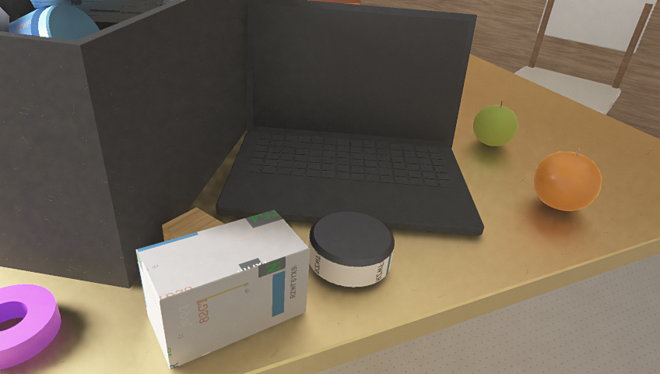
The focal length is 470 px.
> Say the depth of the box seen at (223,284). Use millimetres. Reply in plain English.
It's about 345 mm away.
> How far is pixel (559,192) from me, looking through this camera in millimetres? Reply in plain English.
Pixel (559,192) sits about 560 mm away.
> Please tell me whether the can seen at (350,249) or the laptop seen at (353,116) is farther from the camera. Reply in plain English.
The laptop is further away.
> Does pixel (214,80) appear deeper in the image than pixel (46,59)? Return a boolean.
True
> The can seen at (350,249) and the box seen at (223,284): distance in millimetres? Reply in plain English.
About 138 mm, straight-line.
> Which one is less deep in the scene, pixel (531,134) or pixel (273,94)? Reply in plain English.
Pixel (273,94).
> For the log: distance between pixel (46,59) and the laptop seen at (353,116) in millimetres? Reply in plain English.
The distance is about 429 mm.
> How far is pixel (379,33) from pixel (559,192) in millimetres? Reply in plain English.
Just about 308 mm.
